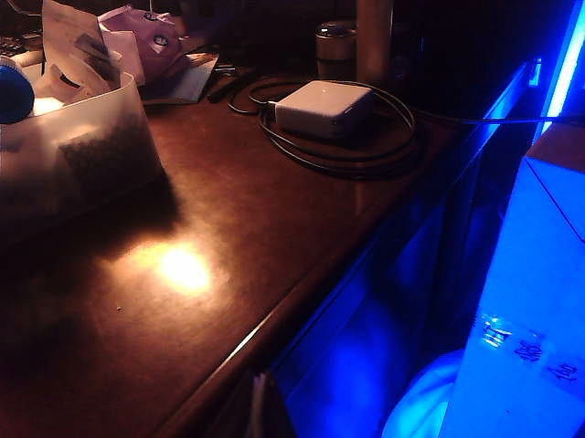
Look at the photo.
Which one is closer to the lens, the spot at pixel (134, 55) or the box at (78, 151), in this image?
The box at (78, 151)
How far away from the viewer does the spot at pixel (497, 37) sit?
22.4 inches
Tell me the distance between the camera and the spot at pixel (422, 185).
13.8 inches
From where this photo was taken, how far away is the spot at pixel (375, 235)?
11.8 inches
